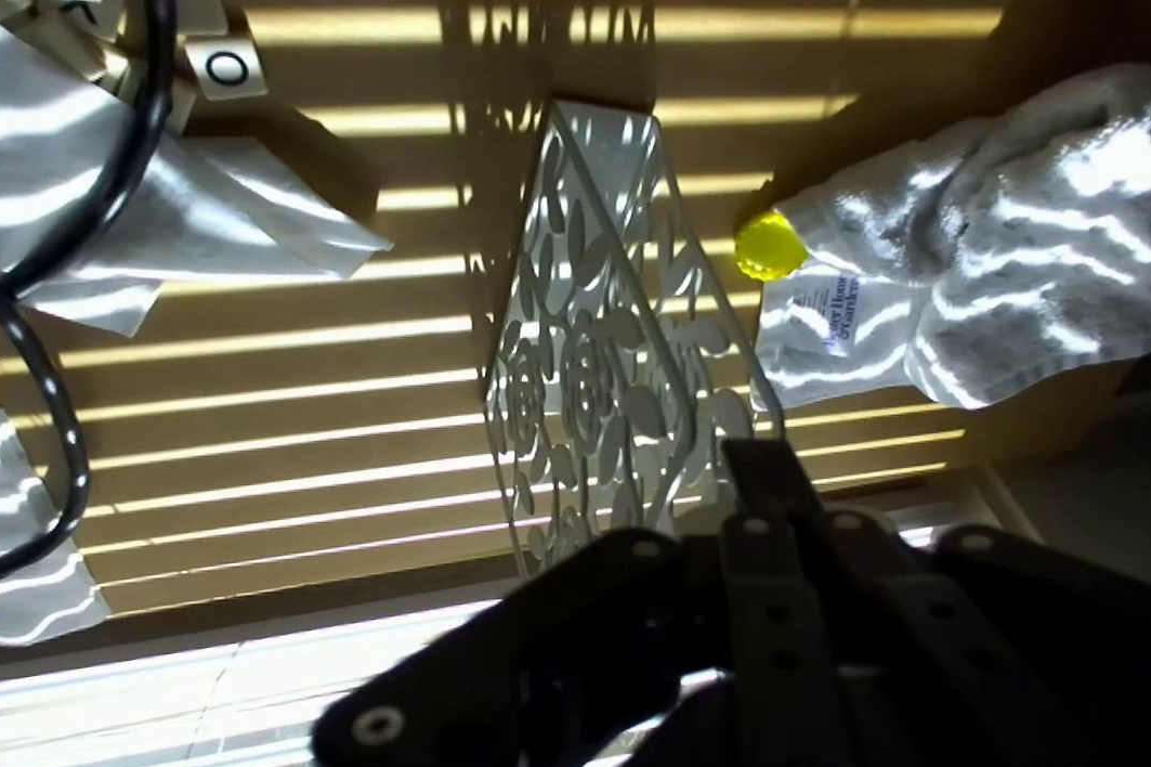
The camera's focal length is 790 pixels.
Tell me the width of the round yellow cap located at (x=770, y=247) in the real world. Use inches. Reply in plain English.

The real width of the round yellow cap located at (x=770, y=247) is roughly 1.1 in.

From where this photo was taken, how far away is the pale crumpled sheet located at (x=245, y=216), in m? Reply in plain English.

Seen from the camera, the pale crumpled sheet located at (x=245, y=216) lies at a depth of 0.266 m.

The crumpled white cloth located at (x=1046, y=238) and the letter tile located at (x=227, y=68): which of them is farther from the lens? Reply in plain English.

Of the crumpled white cloth located at (x=1046, y=238) and the letter tile located at (x=227, y=68), the one sitting further away is the crumpled white cloth.

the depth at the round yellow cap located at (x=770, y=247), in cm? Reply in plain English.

The camera is separated from the round yellow cap located at (x=770, y=247) by 34.1 cm.

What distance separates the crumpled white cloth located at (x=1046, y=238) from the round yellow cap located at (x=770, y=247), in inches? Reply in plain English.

In the real scene, the crumpled white cloth located at (x=1046, y=238) and the round yellow cap located at (x=770, y=247) are separated by 4.5 in, point to point.

